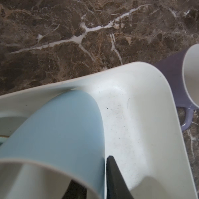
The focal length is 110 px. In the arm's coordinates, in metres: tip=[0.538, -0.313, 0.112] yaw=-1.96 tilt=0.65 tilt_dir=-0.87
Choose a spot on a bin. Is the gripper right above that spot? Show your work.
Bin: pixel (137, 72)
Spot straight below the gripper: (76, 139)
Offset right in the picture ≈ 0.070 m
Offset up in the picture ≈ 0.090 m
Picture right, in the arm's axes = (cos(yaw), sin(yaw)) = (cos(-1.96), sin(-1.96)) = (-0.379, -0.925)
Picture up, in the arm's axes = (-sin(yaw), cos(yaw)) = (0.925, -0.379)
Move = offset right · picture right + offset up · picture up = 0.070 · (-0.379, -0.925) + 0.090 · (0.925, -0.379) = (0.057, -0.099) m
New position = tip + move = (0.538, -0.313) + (0.057, -0.099) = (0.595, -0.412) m
Length of the move = √(0.057² + (-0.099)²) = 0.114 m
Lined up (within 0.02 m)? 0.114 ≥ 0.02, so no
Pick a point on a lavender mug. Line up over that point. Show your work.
Lavender mug: pixel (169, 74)
Spot straight below the gripper: (76, 139)
Offset right in the picture ≈ 0.119 m
Offset up in the picture ≈ 0.091 m
Picture right, in the arm's axes = (cos(yaw), sin(yaw)) = (cos(-1.96), sin(-1.96)) = (-0.379, -0.925)
Picture up, in the arm's axes = (-sin(yaw), cos(yaw)) = (0.925, -0.379)
Move = offset right · picture right + offset up · picture up = 0.119 · (-0.379, -0.925) + 0.091 · (0.925, -0.379) = (0.039, -0.145) m
New position = tip + move = (0.538, -0.313) + (0.039, -0.145) = (0.577, -0.458) m
Length of the move = √(0.039² + (-0.145)²) = 0.150 m
Lined up already (within 0.02 m)? 0.150 ≥ 0.02, so no
